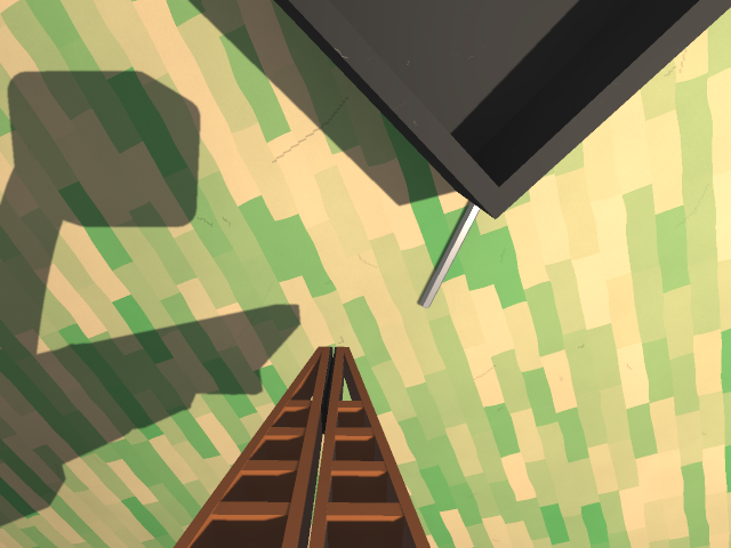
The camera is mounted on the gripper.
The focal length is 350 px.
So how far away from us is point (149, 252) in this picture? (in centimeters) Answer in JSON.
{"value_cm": 15.7}

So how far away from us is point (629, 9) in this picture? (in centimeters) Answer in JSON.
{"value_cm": 11.0}

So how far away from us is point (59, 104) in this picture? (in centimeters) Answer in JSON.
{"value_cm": 13.5}

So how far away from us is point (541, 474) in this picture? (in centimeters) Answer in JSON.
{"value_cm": 20.0}

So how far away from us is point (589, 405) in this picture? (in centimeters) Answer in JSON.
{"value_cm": 18.2}

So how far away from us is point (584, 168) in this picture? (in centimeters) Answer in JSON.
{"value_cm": 13.9}

